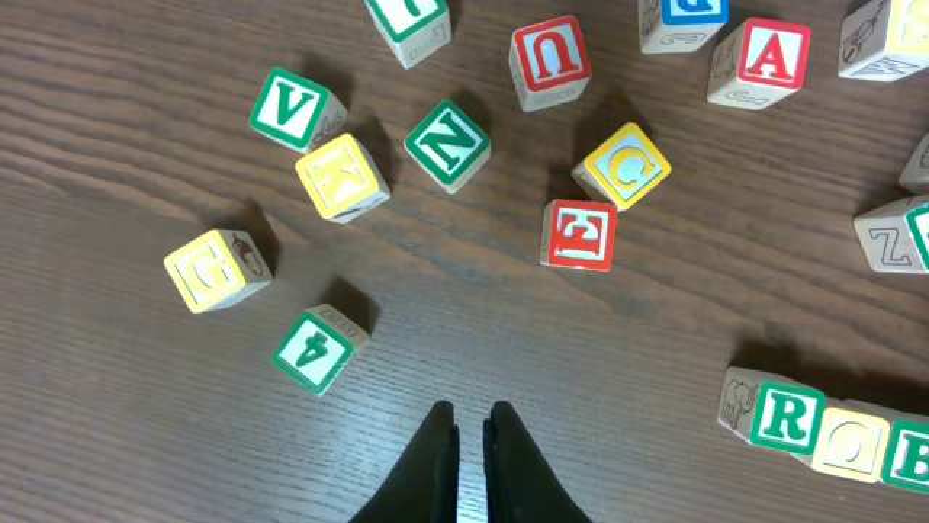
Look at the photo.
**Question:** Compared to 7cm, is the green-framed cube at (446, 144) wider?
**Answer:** no

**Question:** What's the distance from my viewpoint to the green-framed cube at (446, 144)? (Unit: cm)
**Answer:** 21.3cm

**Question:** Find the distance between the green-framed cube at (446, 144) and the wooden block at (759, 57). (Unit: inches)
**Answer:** 5.7in

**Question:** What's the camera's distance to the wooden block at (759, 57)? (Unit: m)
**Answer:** 0.209m

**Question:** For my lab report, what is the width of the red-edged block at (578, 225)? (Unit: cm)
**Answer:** 3.2cm

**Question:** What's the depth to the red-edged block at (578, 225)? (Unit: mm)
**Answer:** 213mm

